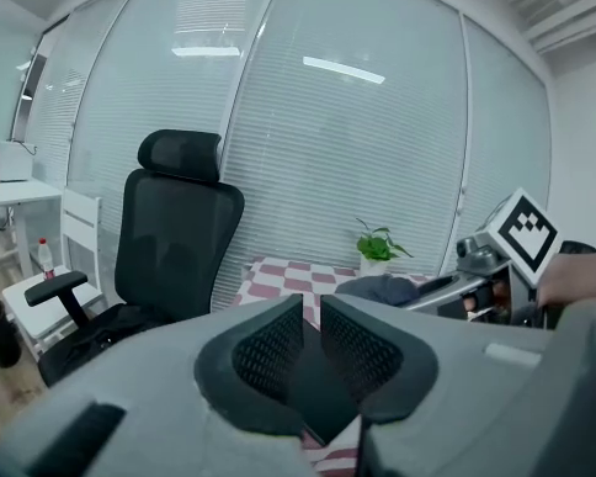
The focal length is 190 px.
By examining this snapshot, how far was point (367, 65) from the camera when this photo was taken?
56.1 cm

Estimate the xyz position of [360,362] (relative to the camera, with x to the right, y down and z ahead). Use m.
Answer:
(0.027, 0.059, 0.078)

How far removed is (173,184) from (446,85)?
131.4 centimetres

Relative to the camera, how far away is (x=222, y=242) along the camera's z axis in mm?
602

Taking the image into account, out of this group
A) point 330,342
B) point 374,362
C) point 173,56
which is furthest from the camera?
point 173,56

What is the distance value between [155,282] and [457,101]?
155.9cm

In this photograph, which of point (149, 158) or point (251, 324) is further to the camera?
point (149, 158)

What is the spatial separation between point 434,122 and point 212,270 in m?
1.101

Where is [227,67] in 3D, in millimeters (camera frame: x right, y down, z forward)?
(-323, -708, 566)

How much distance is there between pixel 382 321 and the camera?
2.85 inches

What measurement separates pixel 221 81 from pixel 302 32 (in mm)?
438

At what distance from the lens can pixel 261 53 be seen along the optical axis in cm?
56.4

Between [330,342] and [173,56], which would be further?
[173,56]

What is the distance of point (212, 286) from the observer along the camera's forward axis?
2.008ft

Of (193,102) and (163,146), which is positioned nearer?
(163,146)

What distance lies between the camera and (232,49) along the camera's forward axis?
0.541 metres

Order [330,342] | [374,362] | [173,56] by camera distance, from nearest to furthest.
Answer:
[374,362] → [330,342] → [173,56]

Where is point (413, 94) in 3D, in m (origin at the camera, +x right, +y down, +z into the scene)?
(0.516, -0.633, 0.584)

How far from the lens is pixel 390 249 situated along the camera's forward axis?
2.146 ft

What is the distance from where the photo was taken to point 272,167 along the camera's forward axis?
699mm

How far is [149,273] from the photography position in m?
0.612

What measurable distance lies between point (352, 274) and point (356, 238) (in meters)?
0.152

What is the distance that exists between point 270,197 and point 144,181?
513mm
